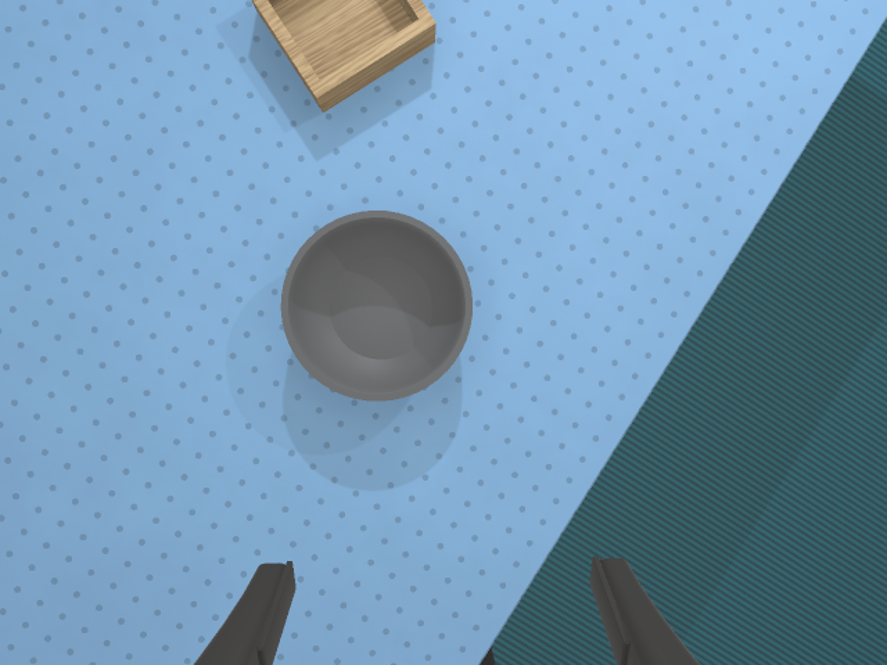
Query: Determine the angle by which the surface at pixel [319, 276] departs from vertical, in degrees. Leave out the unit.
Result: 42
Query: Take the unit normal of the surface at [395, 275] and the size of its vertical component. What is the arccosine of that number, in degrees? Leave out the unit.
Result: 0
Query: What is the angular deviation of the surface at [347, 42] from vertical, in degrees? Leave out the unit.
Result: 90
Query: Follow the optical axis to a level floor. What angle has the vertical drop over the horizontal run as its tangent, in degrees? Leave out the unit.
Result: 87
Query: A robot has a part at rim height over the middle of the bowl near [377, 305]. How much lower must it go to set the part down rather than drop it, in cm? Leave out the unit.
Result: 3
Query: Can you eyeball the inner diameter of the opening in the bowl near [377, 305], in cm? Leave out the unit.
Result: 11
